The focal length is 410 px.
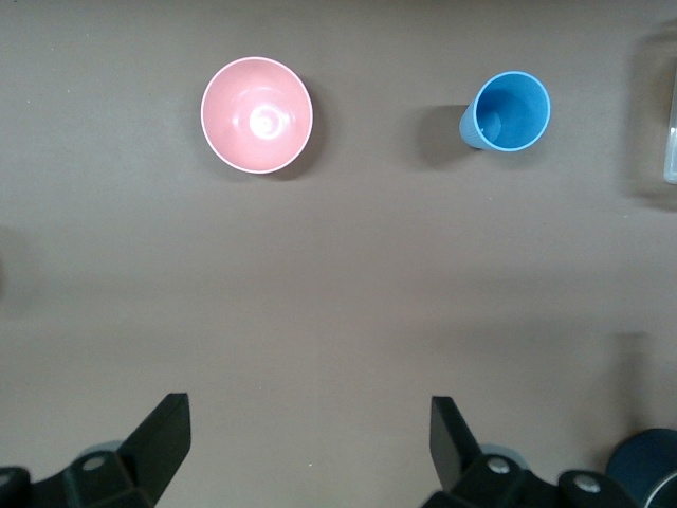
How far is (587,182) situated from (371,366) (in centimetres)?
38.8

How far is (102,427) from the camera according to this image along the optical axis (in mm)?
612

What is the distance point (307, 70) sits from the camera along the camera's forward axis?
20.93 inches

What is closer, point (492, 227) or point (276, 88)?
point (276, 88)

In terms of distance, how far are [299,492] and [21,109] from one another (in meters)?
0.673

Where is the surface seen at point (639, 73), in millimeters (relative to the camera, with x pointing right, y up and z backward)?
(386, 236, -525)

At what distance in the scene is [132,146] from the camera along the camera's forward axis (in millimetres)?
550

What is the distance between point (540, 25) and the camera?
519 millimetres

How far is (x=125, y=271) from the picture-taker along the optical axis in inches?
22.66

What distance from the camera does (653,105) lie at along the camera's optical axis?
0.530 meters

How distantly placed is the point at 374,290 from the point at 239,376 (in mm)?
234

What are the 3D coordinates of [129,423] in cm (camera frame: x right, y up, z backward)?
(-31.8, -25.3, -61.0)

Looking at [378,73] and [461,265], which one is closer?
[378,73]

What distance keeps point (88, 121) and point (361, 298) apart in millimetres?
442

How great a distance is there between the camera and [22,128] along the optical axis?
55.0 centimetres

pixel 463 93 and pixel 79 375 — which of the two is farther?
pixel 79 375

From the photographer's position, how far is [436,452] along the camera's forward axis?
14.0 centimetres
